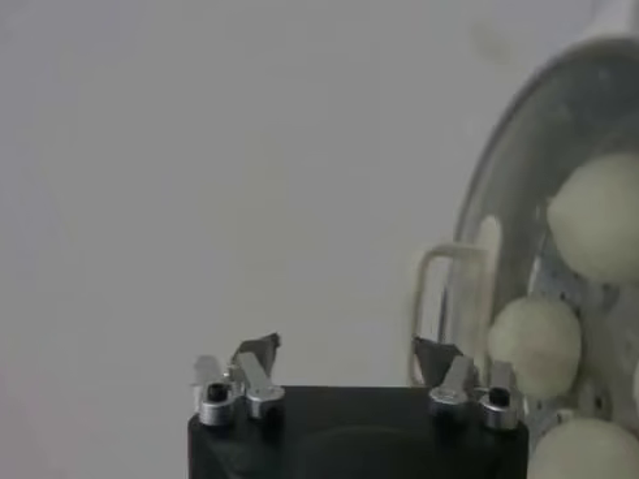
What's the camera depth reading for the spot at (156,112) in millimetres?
Roughly 570 mm
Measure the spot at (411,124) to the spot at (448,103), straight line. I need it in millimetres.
Roughly 56 mm
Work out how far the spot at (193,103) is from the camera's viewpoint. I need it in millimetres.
Roughly 571 mm
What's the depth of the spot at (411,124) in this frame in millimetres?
Roughly 563 mm
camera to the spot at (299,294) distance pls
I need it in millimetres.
Roughly 561 mm
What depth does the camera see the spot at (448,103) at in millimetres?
Roughly 562 mm
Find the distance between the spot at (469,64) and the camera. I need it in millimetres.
Roughly 564 mm
